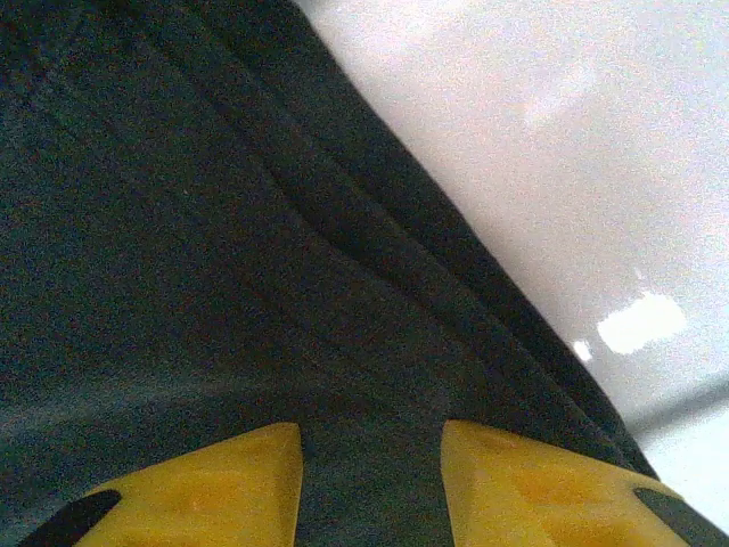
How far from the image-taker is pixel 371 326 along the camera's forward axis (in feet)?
0.286

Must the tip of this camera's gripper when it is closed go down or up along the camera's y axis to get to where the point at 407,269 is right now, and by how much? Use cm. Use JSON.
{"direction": "up", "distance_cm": 3.6}

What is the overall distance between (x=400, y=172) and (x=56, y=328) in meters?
0.081

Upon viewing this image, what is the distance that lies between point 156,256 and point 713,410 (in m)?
0.112

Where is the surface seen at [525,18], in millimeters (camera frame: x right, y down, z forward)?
(26, -42, 72)

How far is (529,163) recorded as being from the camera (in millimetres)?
78

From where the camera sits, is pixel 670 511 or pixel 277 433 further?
pixel 277 433

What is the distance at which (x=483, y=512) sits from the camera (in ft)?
0.219

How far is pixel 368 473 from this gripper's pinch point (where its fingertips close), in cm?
0.8

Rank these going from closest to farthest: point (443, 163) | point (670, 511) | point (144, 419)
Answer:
1. point (670, 511)
2. point (443, 163)
3. point (144, 419)

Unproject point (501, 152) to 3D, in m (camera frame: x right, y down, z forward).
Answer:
(0.024, -0.022, 0.078)

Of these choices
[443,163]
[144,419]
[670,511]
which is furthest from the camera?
[144,419]

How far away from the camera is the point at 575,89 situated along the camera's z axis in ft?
0.241

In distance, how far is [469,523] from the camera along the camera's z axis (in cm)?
7.5

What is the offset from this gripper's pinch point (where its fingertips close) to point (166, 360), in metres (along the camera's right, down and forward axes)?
(-0.044, -0.017, 0.002)

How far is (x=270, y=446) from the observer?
0.257ft

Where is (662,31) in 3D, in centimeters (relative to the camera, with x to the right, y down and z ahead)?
(4.6, -3.8, 6.9)

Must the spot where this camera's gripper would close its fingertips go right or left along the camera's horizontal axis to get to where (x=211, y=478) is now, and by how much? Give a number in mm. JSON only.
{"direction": "left", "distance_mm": 26}

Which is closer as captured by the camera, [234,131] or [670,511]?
[670,511]

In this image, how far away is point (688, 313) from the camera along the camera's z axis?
0.265ft

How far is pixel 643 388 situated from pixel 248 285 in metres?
0.079

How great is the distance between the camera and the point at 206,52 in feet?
0.255

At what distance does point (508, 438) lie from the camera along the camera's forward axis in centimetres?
7.9

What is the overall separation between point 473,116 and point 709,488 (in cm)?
8.7

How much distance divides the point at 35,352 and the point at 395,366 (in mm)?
80

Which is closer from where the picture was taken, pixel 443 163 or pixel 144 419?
pixel 443 163
